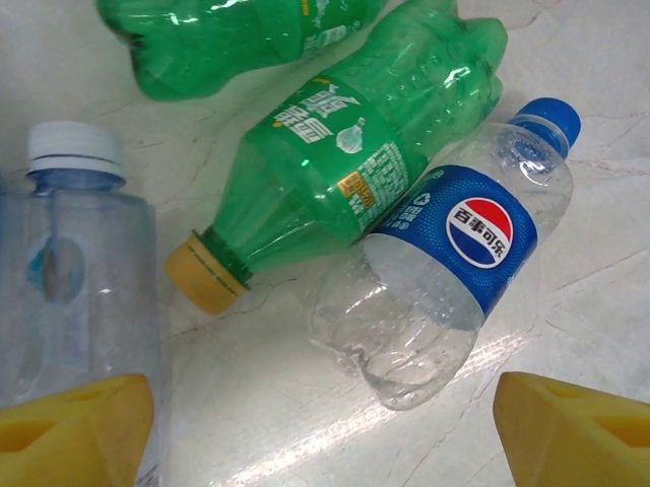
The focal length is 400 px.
Input: To slide the green bottle @ (x=321, y=167) until it touches the white cap @ (x=59, y=144), which way, left or right, must the green bottle @ (x=321, y=167) be pushed as seen in the image?
Output: Left.
Input: Measured horizontally, which is nearer the right border of the photo: the blue-labelled bottle @ (x=402, y=306) or the white cap @ (x=59, y=144)?
Output: The blue-labelled bottle.
Input: If this photo were turned upside down, which would then appear lower in it: the white cap @ (x=59, y=144) or the blue-labelled bottle @ (x=402, y=306)?
Output: The white cap.
